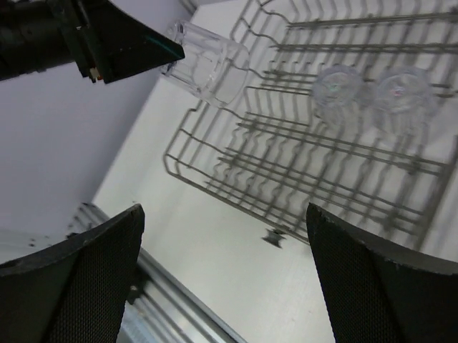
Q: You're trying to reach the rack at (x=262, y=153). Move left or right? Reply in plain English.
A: For the rack at (x=262, y=153), it's right.
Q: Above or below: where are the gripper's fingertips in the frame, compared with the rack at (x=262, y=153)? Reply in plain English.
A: The gripper's fingertips appear below the rack at (x=262, y=153) in the frame.
